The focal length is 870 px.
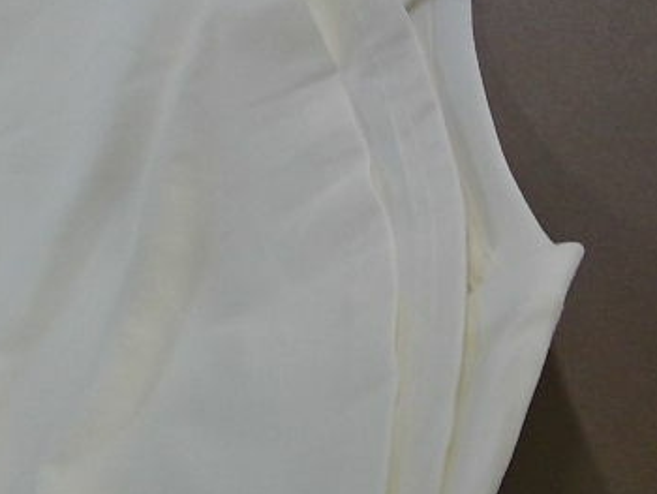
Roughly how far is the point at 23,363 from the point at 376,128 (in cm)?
17.1

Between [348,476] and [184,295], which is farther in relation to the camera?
[184,295]

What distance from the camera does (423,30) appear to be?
33.8 cm

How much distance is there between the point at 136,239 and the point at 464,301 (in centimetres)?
13.6

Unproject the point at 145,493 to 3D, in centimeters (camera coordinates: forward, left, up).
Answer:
(31.8, 6.6, -8.9)

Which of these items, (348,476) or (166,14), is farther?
(166,14)

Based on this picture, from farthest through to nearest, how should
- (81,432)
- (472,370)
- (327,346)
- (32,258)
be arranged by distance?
(32,258) > (81,432) > (327,346) > (472,370)

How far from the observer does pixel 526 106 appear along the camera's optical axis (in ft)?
1.128

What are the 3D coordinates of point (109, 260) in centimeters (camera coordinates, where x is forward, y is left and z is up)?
(35.1, 8.8, -0.5)

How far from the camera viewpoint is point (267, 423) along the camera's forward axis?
0.306 m

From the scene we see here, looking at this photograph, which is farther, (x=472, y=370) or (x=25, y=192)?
(x=25, y=192)

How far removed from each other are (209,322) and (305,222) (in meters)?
0.053

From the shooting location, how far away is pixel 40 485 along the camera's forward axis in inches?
13.07

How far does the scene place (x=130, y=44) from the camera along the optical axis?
370 millimetres

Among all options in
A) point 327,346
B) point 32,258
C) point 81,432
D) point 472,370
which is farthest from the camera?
point 32,258

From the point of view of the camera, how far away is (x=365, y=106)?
331 mm

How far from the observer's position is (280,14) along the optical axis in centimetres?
35.0

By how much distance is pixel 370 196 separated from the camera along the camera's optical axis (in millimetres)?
318

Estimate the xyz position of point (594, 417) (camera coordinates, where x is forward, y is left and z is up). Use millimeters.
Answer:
(313, -96, -62)

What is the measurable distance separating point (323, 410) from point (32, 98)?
0.200 meters

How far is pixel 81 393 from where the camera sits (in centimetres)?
33.8

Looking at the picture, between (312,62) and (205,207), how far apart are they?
0.071 metres

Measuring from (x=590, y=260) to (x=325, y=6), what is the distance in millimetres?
144
